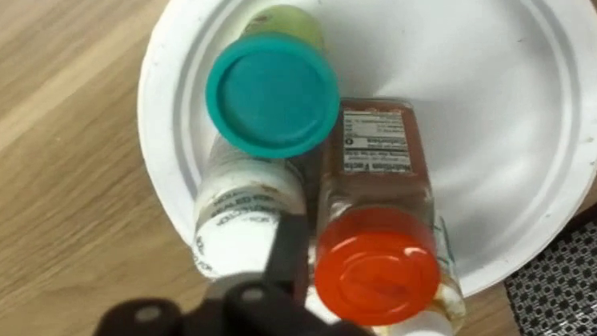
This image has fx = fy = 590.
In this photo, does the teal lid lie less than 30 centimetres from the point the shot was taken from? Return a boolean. True
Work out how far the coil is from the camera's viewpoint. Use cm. Not visible
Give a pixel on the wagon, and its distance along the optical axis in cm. No wagon in view
